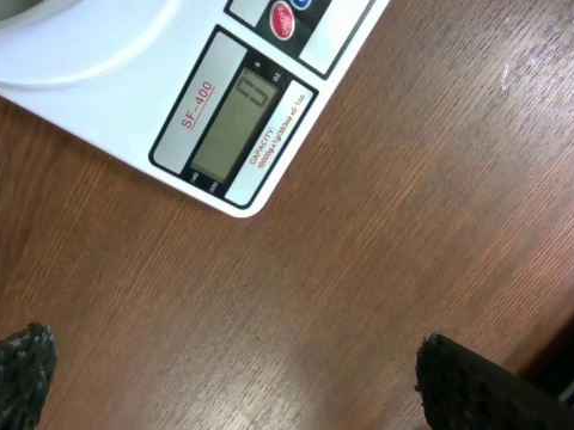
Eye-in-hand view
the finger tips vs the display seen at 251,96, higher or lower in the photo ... lower
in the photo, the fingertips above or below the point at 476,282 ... below
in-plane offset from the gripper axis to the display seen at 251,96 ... 0.4 centimeters right / 4.3 centimeters up
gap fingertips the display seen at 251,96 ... 12.2 centimeters
